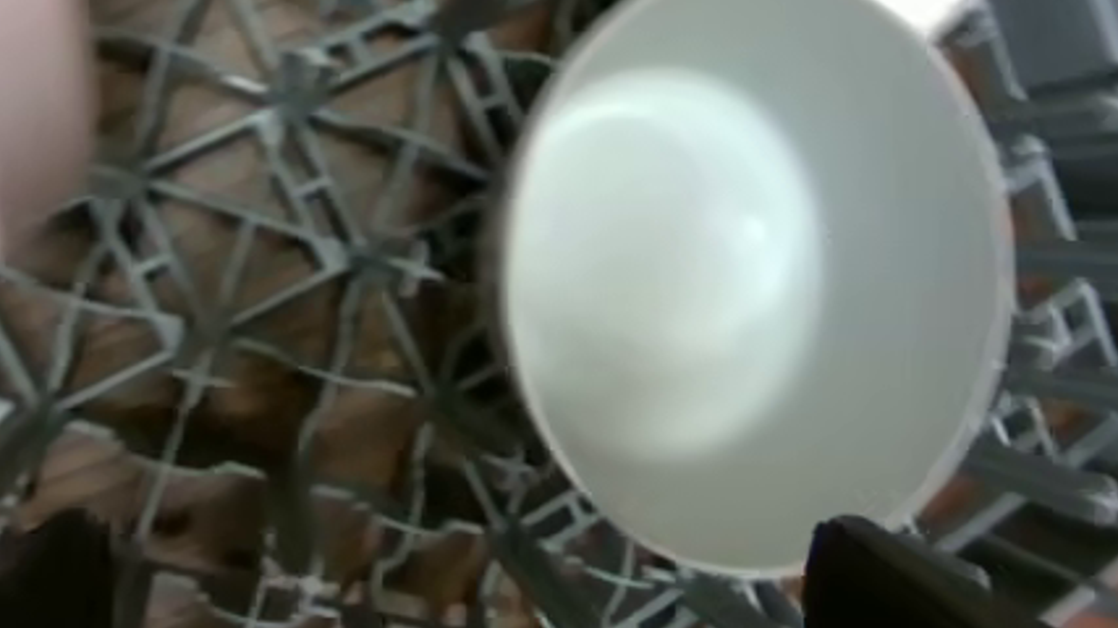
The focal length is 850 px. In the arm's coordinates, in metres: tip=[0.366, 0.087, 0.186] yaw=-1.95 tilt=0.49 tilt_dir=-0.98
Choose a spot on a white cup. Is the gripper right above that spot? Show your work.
White cup: at (755, 247)
Spot straight below the gripper: (294, 340)
Gap right in the picture: about 0.120 m
Gap up in the picture: about 0.032 m
Picture right, in the arm's axes = (cos(yaw), sin(yaw)) = (cos(-1.95), sin(-1.95)) = (-0.370, -0.929)
Picture up, in the arm's axes = (-sin(yaw), cos(yaw)) = (0.929, -0.370)
Move = gap right * picture right + gap up * picture up = 0.120 * (-0.370, -0.929) + 0.032 * (0.929, -0.370) = (-0.015, -0.123) m
Goal = tip + move = (0.366, 0.087) + (-0.015, -0.123) = (0.351, -0.036) m
Distance to move = sqrt((-0.015)^2 + (-0.123)^2) = 0.124 m
Lined up (within 0.02 m)? 0.124 >= 0.02, so no
